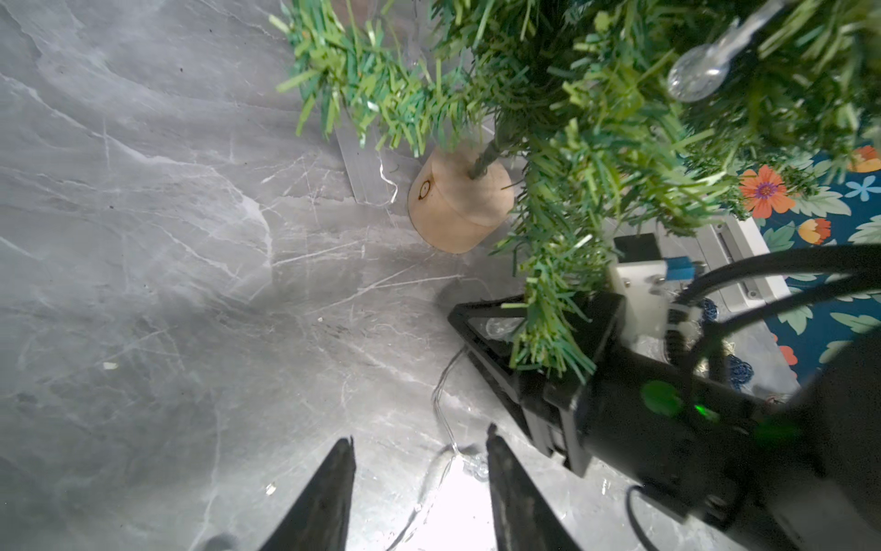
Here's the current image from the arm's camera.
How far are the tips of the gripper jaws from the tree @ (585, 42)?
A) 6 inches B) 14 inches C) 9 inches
A
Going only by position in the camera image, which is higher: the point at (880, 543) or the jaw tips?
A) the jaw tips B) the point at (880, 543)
A
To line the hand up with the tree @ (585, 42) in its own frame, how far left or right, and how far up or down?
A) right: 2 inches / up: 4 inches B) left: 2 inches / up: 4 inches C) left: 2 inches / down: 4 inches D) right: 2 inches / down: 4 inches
A
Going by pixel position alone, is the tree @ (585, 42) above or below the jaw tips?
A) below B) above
B
